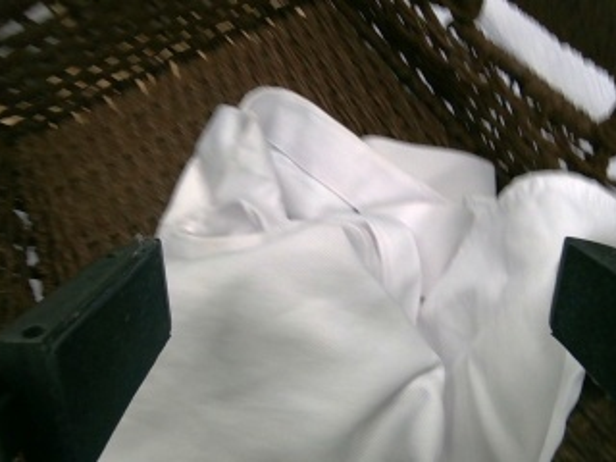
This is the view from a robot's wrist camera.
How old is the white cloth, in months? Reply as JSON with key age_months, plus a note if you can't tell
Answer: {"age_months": null, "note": "can't tell age from the photo"}
Not the pixel distance, the real one: how far is the basket wall @ (101,124) from the surface at (563,162)? Answer in a sentence.
Answer: I'd say 27.1cm.
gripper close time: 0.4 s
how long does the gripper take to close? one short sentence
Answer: The gripper takes 0.4 s to close.
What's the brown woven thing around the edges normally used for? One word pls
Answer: Storage
Could you estimate how far the surface at (428,22) is from the camera? Tell me briefly.
Answer: About 22.6cm from the camera.
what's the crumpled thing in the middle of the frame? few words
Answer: a piece of white fabric
